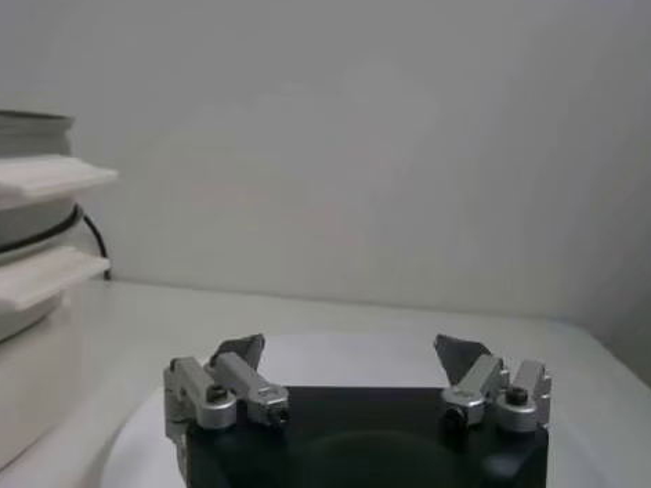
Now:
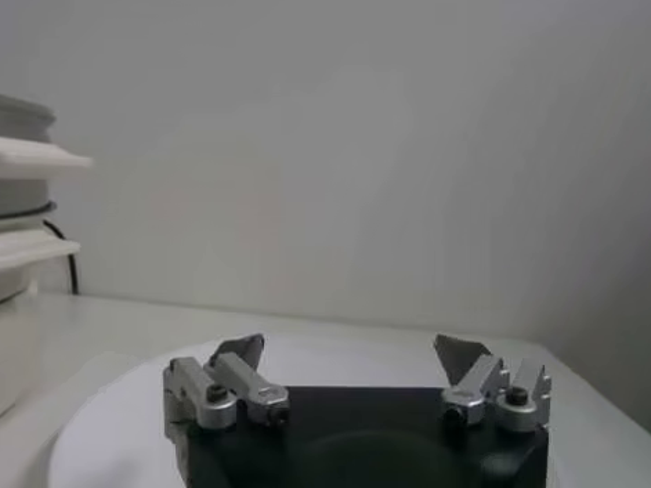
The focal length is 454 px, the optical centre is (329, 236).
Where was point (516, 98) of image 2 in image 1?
[569, 67]
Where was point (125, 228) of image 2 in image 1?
[153, 213]
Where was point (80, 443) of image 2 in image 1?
[125, 470]
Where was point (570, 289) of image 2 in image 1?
[618, 272]
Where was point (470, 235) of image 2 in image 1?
[512, 217]
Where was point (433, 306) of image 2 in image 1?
[470, 289]
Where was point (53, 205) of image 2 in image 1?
[80, 212]
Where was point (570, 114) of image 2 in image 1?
[630, 82]
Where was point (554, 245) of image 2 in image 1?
[604, 226]
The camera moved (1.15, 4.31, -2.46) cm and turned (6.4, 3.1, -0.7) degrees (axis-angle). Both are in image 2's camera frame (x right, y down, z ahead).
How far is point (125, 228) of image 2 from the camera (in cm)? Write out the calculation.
Match in image 1: (153, 213)
Lens distortion: small
With the camera's turn undone = (153, 213) rotated by (-6.4, -3.1, 0.7) degrees = (124, 261)
Disparity in y = 261 - 228 = 33 px
Pixels from centre = 261 - 236 = 25 px
Depth = (focal length * move down - pixels from centre * move ahead) / disparity = (454 * 4.31 - 25 * (-2.46)) / 33 = (1956.74 - (-61.5)) / 33 = 2018.24 / 33 = 61.2 cm
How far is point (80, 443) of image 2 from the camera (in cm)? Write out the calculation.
Match in image 1: (125, 470)
Lens distortion: small
With the camera's turn undone = (125, 470) rotated by (-6.4, -3.1, 0.7) degrees = (76, 543)
Disparity in y = 543 - 443 = 100 px
Pixels from centre = 543 - 236 = 307 px
Depth = (focal length * move down - pixels from centre * move ahead) / disparity = (454 * 4.31 - 307 * (-2.46)) / 100 = (1956.74 - (-755.22)) / 100 = 2711.96 / 100 = 27.1 cm
